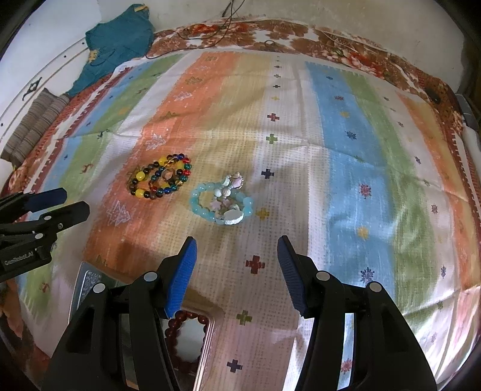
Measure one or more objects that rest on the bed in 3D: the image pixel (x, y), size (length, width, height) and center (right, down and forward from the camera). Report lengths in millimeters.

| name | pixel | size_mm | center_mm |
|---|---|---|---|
| multicolored bead bracelet | [229, 205] | [73, 65, 16] | [-24, 6, 210] |

